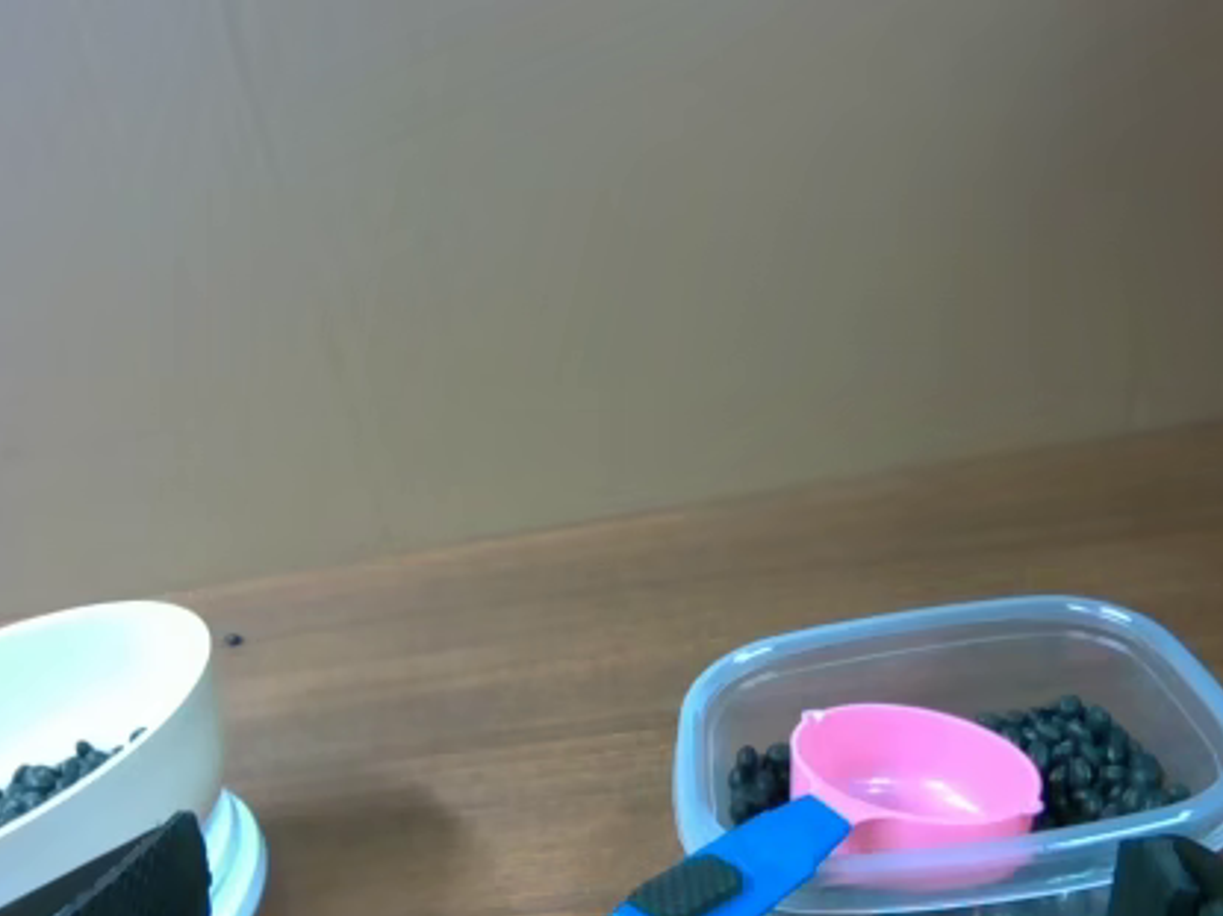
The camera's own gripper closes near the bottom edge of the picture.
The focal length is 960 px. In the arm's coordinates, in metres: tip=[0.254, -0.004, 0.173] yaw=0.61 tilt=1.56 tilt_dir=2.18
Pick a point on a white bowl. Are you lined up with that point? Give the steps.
White bowl: at (89, 675)
Where the gripper would land if lowered straight down: below the picture
Error right in the picture ≈ -0.272 m
Error up in the picture ≈ 0.264 m
Picture right, in the arm's axes = (cos(yaw), sin(yaw)) = (cos(0.61), sin(0.61)) = (0.820, 0.573)
Picture up, in the arm's axes = (-sin(yaw), cos(yaw)) = (-0.573, 0.820)
Move = error right · picture right + error up · picture up = -0.272 · (0.820, 0.573) + 0.264 · (-0.573, 0.820) = (-0.374, 0.061) m
New position = tip + move = (0.254, -0.004) + (-0.374, 0.061) = (-0.120, 0.057) m
Length of the move = √((-0.374)² + 0.061²) = 0.379 m
Lined up (within 0.02 m)? 0.379 ≥ 0.02, so no
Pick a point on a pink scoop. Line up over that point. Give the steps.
Pink scoop: at (929, 781)
Where the gripper would land if lowered straight down: below the picture
Error right in the picture ≈ 0.056 m
Error up in the picture ≈ 0.168 m
Picture right, in the arm's axes = (cos(yaw), sin(yaw)) = (cos(0.61), sin(0.61)) = (0.820, 0.573)
Picture up, in the arm's axes = (-sin(yaw), cos(yaw)) = (-0.573, 0.820)
Move = error right · picture right + error up · picture up = 0.056 · (0.820, 0.573) + 0.168 · (-0.573, 0.820) = (-0.050, 0.170) m
New position = tip + move = (0.254, -0.004) + (-0.050, 0.170) = (0.204, 0.166) m
Length of the move = √((-0.050)² + 0.170²) = 0.177 m
Lined up to begin with (within 0.02 m)? 0.177 ≥ 0.02, so no
